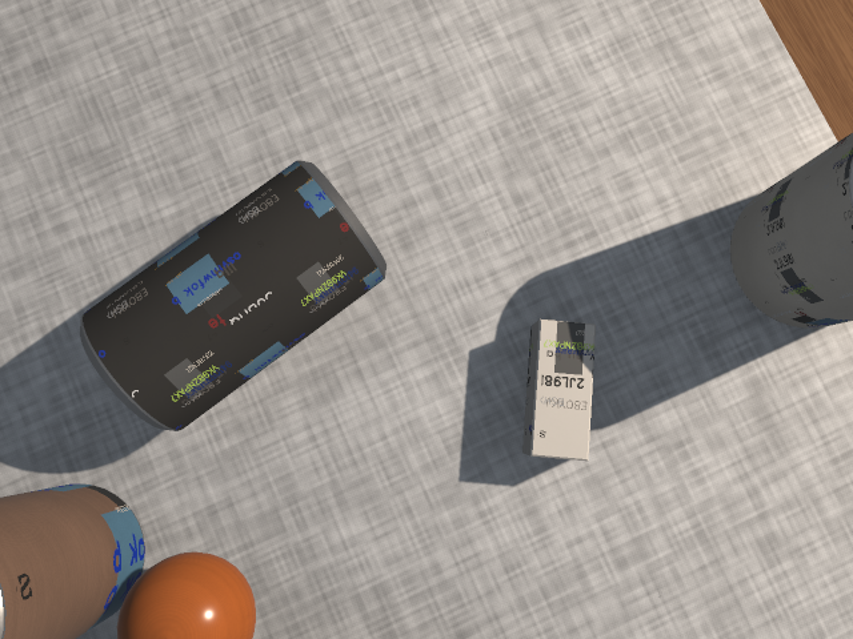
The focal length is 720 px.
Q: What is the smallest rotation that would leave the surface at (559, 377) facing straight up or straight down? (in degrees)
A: 0
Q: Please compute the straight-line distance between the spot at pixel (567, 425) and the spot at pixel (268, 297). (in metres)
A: 0.14
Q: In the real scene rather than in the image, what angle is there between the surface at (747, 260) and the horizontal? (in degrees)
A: 90
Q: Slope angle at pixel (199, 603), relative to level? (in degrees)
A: 37
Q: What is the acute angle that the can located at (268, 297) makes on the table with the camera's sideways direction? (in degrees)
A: 37
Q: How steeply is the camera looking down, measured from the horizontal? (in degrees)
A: 82
